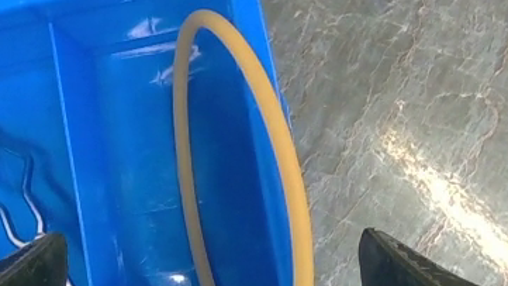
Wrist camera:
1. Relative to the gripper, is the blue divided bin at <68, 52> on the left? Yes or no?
yes
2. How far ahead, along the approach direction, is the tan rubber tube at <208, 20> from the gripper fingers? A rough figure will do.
11 cm in the pointing direction.
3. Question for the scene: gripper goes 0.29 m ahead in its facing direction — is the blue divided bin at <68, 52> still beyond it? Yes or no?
no
